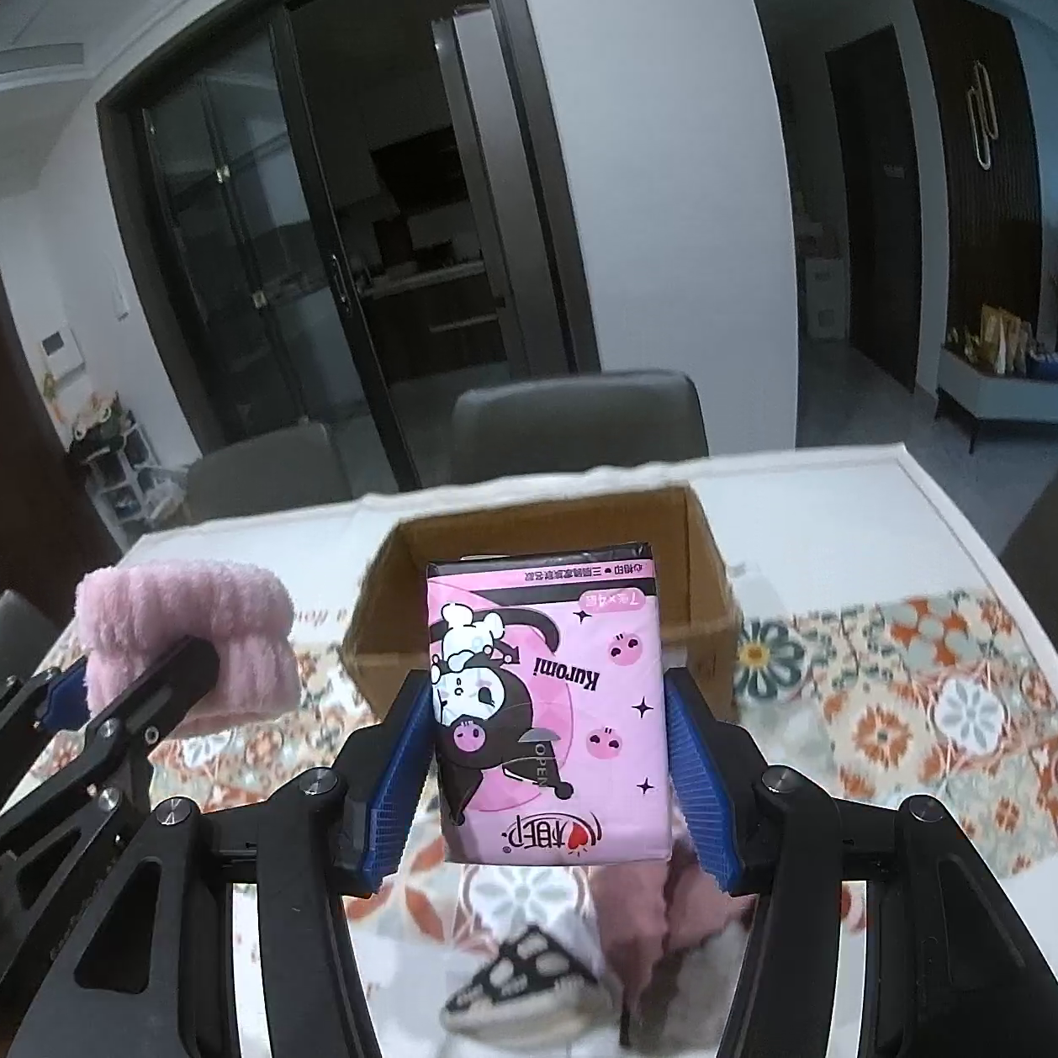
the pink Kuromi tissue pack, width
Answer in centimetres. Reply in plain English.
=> 4.9 centimeters or so.
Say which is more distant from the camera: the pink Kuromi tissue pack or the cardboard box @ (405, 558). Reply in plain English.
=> I think the cardboard box.
